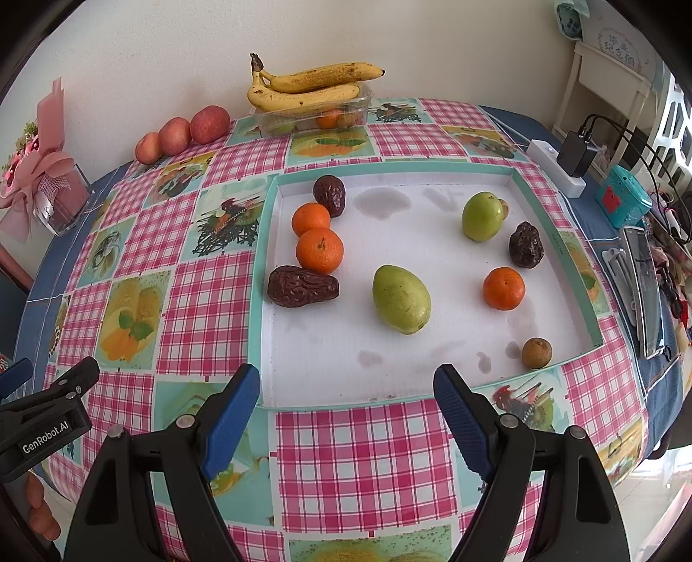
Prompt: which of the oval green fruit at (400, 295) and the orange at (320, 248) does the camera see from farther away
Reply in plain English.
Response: Of the oval green fruit at (400, 295) and the orange at (320, 248), the more distant from the viewpoint is the orange.

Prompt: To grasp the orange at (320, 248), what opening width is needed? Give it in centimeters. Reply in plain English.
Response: The orange at (320, 248) is roughly 3.8 cm across.

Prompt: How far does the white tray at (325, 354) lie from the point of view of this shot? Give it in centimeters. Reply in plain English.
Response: From where the picture was taken, the white tray at (325, 354) is about 19.7 cm away.

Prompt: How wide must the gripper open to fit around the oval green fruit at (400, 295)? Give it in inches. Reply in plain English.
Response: The physical width of the oval green fruit at (400, 295) comes out to 1.8 in.

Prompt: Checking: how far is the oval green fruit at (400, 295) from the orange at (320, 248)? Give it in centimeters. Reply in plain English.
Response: The vector from the oval green fruit at (400, 295) to the orange at (320, 248) has a length of 7.2 cm.

